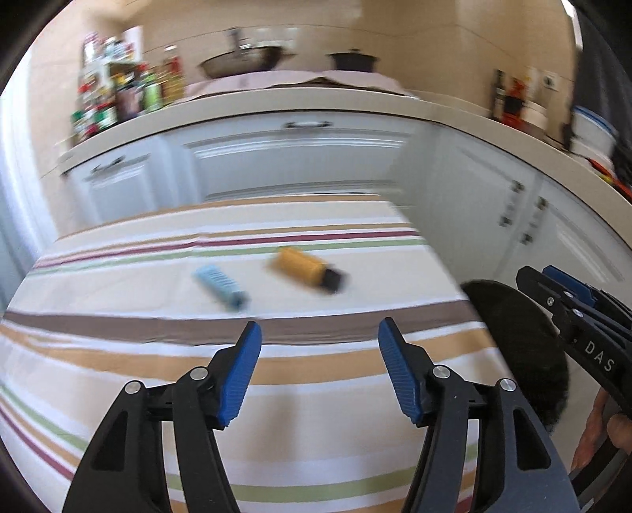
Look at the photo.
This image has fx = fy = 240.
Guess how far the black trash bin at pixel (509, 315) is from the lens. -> 32.8 centimeters
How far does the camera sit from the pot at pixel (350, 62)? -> 64.7 centimeters
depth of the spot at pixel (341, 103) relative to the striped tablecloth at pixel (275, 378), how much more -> 36.6 centimeters
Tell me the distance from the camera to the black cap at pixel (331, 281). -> 22.2 centimeters
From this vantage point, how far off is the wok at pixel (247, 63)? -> 54.6 centimeters
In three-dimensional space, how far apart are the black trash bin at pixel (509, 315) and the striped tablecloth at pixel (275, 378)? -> 40.7 centimeters
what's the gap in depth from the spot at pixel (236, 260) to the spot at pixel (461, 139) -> 27.5 centimeters
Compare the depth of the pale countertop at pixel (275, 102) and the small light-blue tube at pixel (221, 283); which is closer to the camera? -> the small light-blue tube
